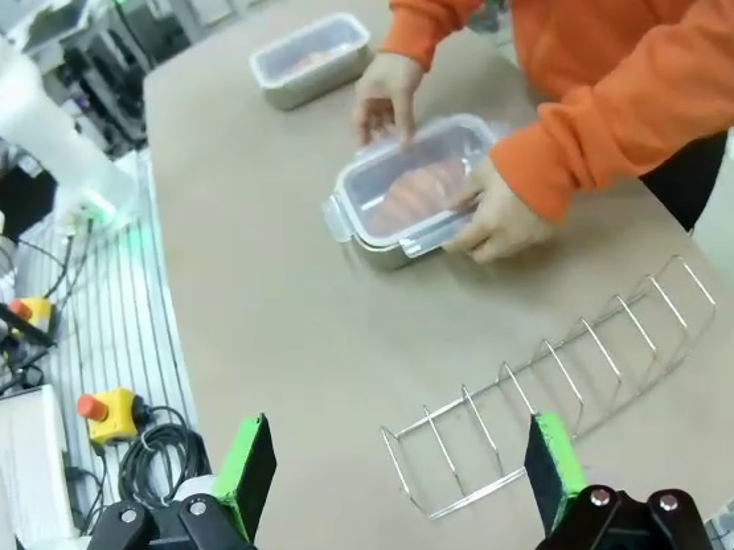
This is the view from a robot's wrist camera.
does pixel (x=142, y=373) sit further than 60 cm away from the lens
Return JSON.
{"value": true}
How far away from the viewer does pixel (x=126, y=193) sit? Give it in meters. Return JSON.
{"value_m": 0.970}
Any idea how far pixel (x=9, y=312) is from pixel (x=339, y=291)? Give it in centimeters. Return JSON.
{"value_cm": 53.3}
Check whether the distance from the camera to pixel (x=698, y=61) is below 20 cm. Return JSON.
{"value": false}
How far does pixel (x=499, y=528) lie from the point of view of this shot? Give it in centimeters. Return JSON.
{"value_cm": 36.0}
